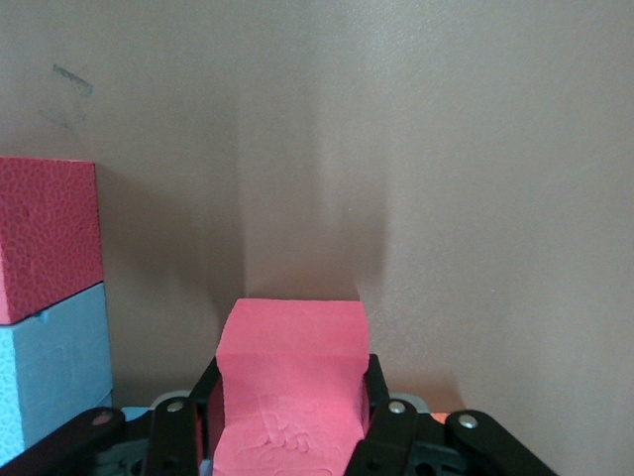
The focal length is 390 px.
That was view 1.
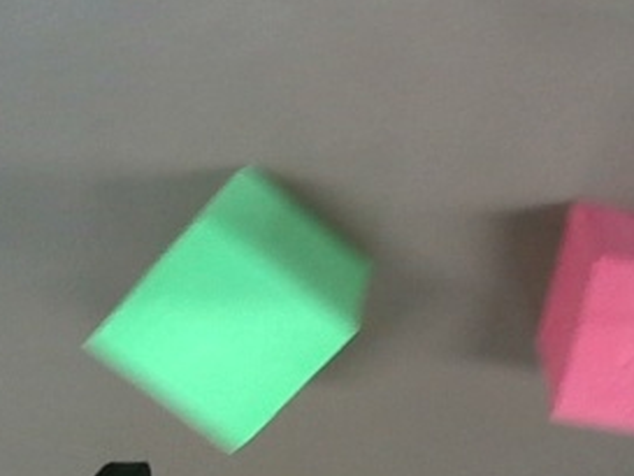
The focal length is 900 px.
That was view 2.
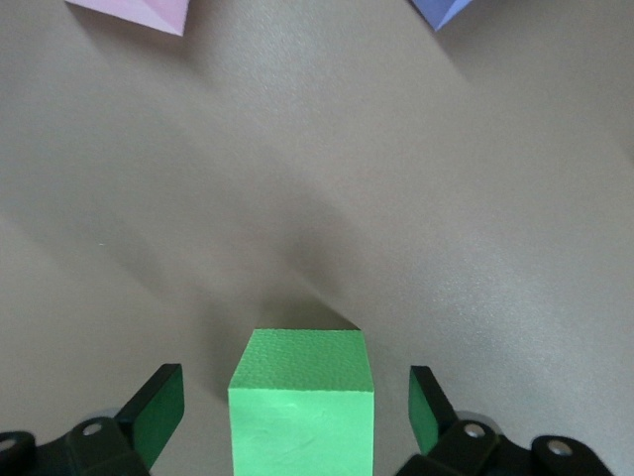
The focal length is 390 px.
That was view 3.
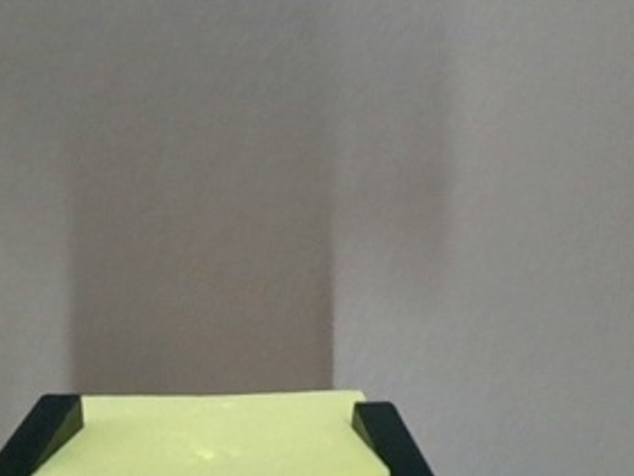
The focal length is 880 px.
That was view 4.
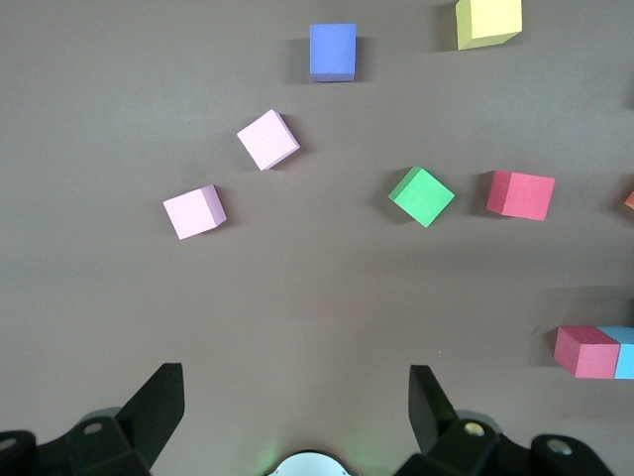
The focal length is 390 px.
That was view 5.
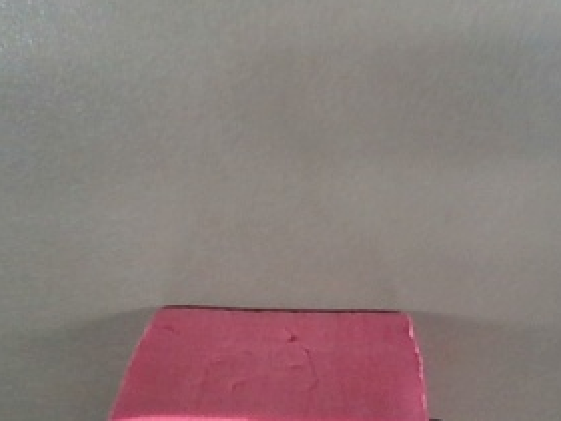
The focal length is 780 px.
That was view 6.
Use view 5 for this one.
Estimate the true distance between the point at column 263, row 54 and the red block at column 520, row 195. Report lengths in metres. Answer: 0.420 m.
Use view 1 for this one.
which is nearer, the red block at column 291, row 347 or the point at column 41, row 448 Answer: The point at column 41, row 448.
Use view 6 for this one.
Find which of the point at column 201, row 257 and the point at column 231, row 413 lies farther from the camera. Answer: The point at column 201, row 257.
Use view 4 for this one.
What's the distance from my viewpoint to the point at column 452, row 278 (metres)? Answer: 0.223 m.
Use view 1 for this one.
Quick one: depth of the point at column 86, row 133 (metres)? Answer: 0.180 m.
